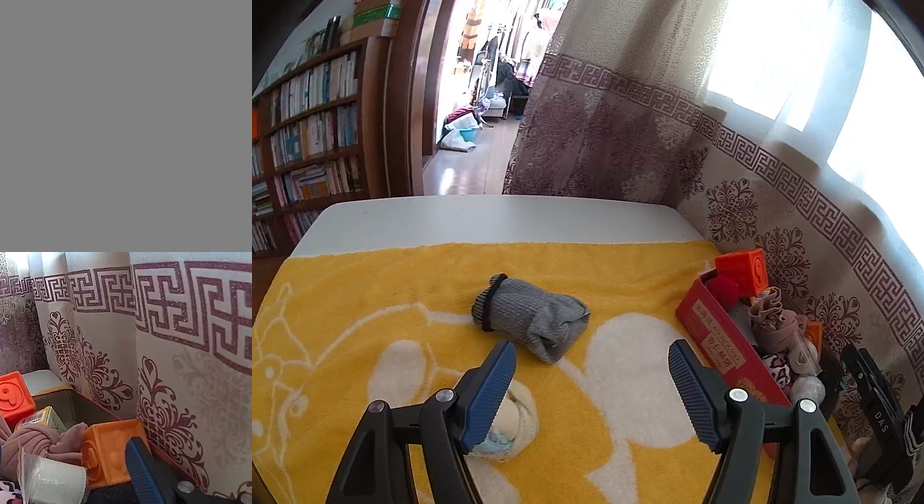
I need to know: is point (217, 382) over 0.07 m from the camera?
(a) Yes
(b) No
(a)

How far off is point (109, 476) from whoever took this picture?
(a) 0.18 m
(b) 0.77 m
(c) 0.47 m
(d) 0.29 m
(a)

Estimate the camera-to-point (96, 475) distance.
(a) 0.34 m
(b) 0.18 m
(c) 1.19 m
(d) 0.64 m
(b)

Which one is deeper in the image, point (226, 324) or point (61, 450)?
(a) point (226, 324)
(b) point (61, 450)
(b)

